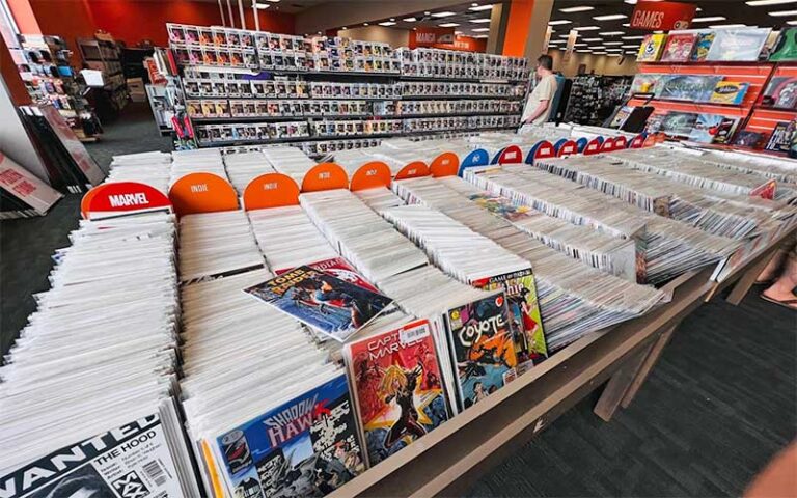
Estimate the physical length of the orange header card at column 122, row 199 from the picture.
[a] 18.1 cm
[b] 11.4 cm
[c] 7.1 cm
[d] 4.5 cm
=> a
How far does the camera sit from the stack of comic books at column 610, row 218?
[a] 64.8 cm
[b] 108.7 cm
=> b
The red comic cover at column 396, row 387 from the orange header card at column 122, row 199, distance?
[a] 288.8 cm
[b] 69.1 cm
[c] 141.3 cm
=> b
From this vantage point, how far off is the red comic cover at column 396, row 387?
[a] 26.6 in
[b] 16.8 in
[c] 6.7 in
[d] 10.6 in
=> a
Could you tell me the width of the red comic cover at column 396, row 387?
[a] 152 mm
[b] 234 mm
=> a
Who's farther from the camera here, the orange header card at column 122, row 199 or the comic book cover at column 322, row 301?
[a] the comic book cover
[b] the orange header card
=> b
